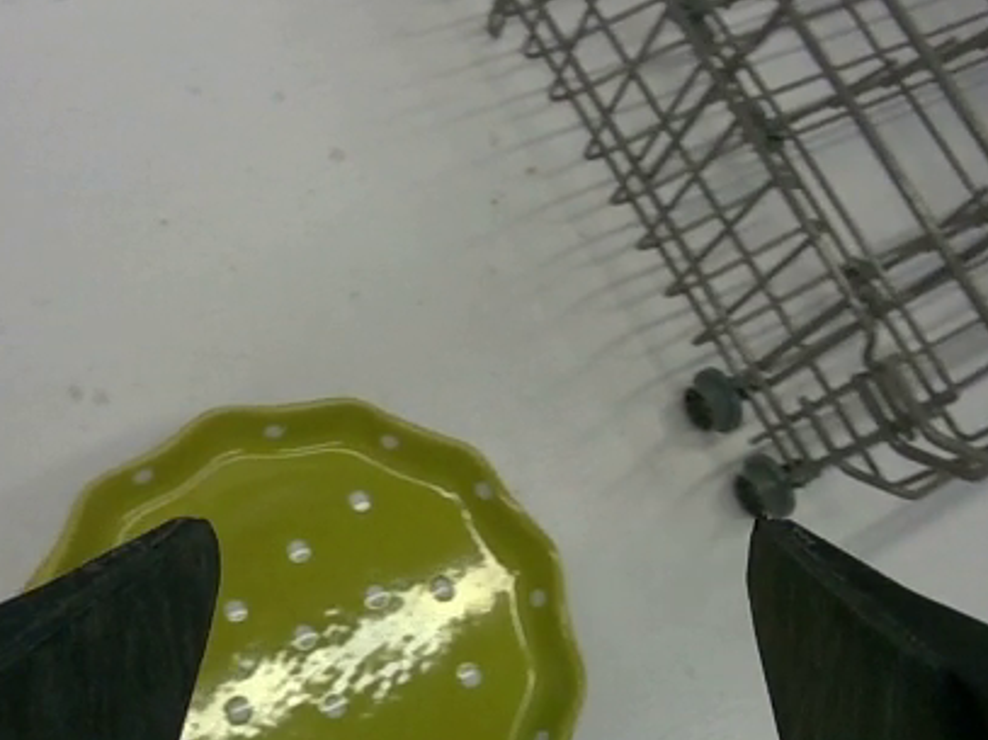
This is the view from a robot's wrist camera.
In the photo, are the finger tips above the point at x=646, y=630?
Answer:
Yes.
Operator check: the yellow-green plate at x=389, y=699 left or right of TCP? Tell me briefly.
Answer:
Left, no doubt.
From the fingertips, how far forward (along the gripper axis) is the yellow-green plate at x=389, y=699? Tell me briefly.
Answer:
2in from the fingertips.
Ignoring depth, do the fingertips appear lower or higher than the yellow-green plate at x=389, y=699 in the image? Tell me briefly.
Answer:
In the image, the fingertips appear higher than the yellow-green plate at x=389, y=699.
